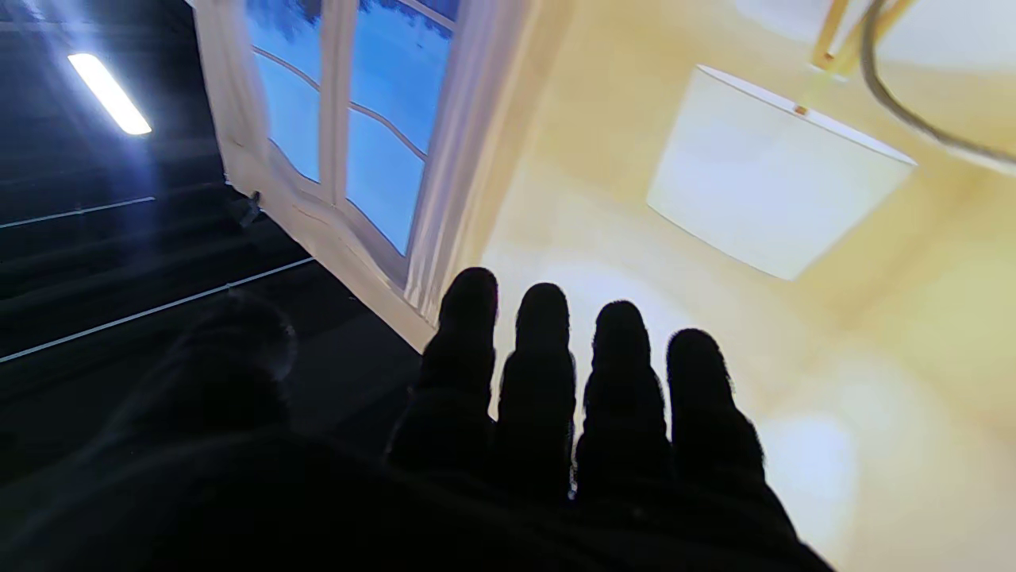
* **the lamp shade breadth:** 8.7 in.
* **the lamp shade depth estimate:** 19.1 in.
